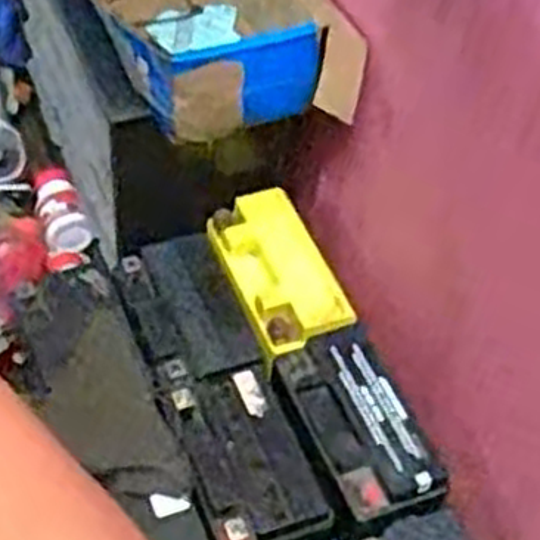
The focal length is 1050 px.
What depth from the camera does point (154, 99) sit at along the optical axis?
0.59 meters

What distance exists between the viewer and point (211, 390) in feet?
2.10

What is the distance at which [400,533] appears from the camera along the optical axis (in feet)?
1.95

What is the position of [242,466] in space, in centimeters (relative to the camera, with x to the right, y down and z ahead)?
(-1.6, 11.5, 61.3)

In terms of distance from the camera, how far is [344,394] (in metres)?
0.62

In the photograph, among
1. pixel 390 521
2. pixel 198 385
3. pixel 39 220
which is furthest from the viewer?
pixel 39 220

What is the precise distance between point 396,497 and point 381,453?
0.03 m

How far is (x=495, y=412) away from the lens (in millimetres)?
598

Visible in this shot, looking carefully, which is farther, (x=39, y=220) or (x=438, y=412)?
(x=39, y=220)

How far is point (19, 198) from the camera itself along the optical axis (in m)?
0.83

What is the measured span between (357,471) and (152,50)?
260 mm

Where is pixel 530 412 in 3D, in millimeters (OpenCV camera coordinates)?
(138, 76, 567)

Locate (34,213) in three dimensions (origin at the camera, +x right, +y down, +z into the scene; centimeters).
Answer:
(-18.4, -4.4, 80.7)

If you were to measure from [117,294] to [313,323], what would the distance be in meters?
0.13

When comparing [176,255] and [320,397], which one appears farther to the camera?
[176,255]

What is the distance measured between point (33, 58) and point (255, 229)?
30.2cm

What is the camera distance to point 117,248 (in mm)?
711

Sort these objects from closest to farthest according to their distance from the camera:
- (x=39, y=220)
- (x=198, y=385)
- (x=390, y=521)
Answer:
(x=390, y=521) → (x=198, y=385) → (x=39, y=220)

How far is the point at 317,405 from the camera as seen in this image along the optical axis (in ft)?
2.03

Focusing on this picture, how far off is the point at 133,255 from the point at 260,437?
15.9cm

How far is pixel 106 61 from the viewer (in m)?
0.67

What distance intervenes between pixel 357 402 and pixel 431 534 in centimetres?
8.4
